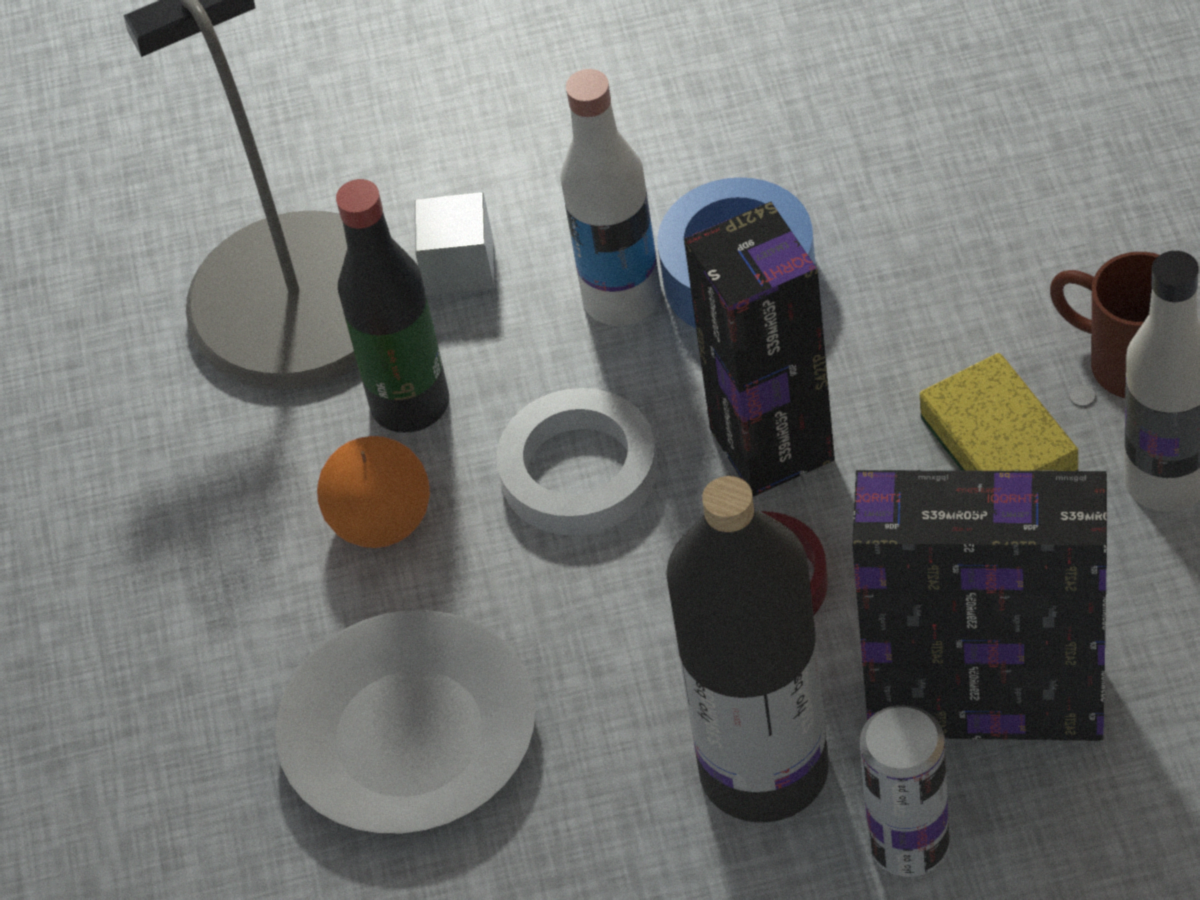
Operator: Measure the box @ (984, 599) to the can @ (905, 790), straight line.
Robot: approximately 0.13 metres
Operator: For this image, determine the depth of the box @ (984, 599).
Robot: approximately 2.13 metres
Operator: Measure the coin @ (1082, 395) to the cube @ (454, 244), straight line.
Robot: approximately 0.48 metres
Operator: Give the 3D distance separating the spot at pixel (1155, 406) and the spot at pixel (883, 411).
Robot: approximately 0.24 metres
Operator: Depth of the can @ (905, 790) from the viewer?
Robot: approximately 2.12 metres
